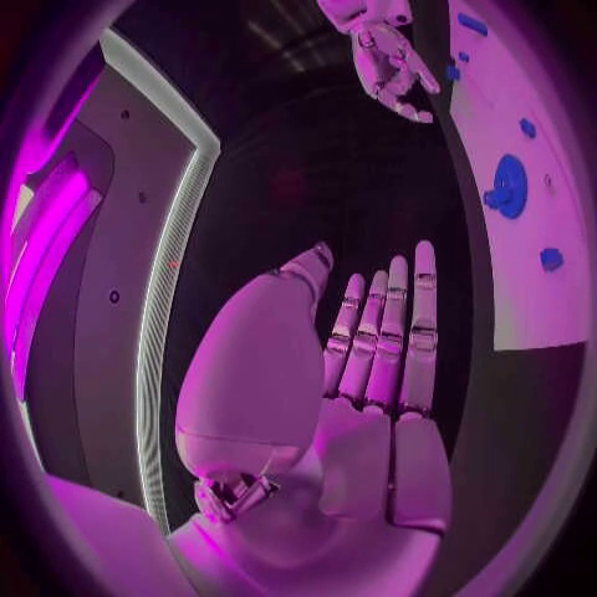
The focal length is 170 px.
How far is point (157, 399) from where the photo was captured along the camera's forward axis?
0.913 m

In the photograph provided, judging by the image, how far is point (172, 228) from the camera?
1.043m
